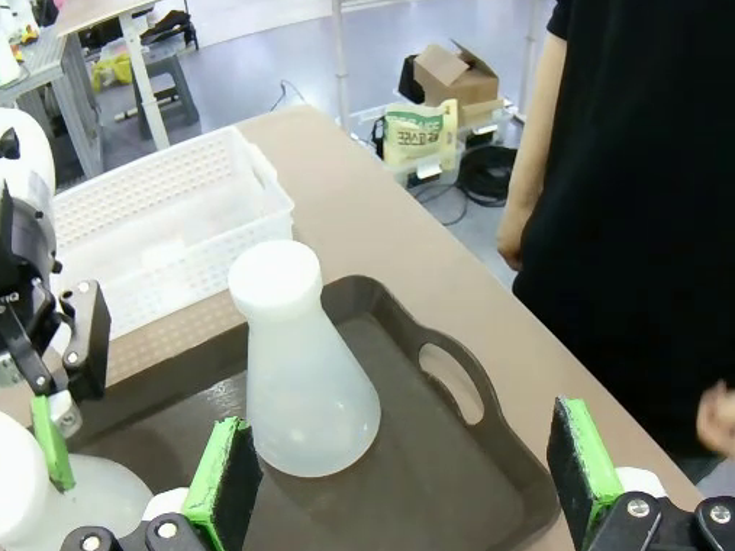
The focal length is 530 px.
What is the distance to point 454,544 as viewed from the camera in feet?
1.069

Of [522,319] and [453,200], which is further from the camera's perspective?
[453,200]

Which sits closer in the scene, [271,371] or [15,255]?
[15,255]

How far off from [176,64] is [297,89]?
721mm

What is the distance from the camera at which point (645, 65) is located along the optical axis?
0.330m

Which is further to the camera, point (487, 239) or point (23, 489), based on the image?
point (487, 239)

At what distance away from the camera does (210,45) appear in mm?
3578

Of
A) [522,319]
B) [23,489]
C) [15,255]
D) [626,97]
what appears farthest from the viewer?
[522,319]

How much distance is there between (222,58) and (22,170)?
3433 mm

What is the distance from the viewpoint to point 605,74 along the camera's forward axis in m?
0.373

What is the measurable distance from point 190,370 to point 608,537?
1.344ft

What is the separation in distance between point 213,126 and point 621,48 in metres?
2.514

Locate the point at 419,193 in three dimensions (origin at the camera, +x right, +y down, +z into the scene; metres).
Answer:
(0.200, -0.317, 2.014)

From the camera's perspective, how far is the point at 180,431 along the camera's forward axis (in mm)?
406

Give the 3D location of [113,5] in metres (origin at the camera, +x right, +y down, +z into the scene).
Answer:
(-0.955, -1.016, 1.634)

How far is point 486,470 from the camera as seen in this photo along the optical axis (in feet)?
1.195

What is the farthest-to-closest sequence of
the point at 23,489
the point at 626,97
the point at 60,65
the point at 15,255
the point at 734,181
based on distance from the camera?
the point at 60,65 > the point at 626,97 > the point at 734,181 > the point at 15,255 > the point at 23,489

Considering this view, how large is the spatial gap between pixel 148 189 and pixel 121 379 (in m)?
0.258

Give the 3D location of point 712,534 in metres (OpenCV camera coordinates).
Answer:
(0.062, 0.046, 0.072)

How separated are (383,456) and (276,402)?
10.4 centimetres

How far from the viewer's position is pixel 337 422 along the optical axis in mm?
343

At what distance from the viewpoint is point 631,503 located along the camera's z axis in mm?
85

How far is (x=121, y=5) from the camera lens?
1.609 m
